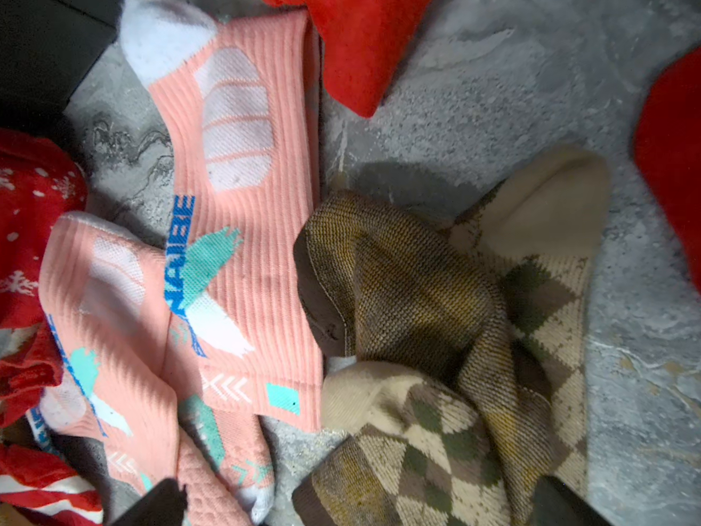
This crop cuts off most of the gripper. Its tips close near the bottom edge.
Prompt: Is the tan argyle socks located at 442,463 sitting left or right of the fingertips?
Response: right

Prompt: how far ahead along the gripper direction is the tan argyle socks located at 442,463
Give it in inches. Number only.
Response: 1.5

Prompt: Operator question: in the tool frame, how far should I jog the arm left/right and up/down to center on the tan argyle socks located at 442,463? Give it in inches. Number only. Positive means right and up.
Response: 1.2, -1.3

